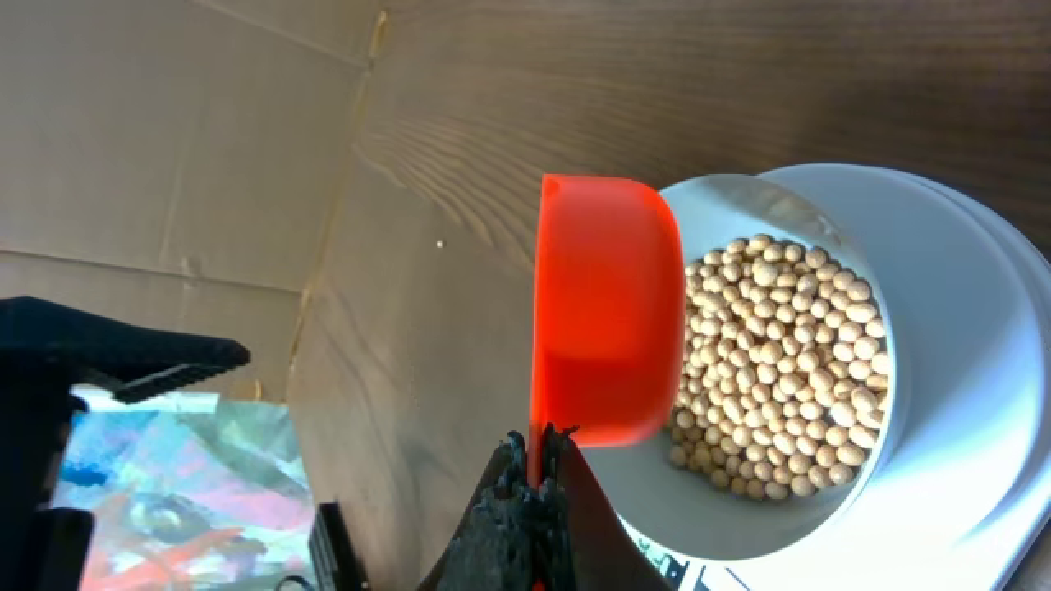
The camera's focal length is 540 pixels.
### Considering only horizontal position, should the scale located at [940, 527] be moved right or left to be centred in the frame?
left

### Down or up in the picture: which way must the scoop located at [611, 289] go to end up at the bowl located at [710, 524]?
down

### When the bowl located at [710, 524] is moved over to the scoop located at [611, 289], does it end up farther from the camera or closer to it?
closer

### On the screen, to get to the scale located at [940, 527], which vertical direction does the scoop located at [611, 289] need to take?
down

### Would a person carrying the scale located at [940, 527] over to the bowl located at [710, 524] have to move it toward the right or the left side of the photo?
left

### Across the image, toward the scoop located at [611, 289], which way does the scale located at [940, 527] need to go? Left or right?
left

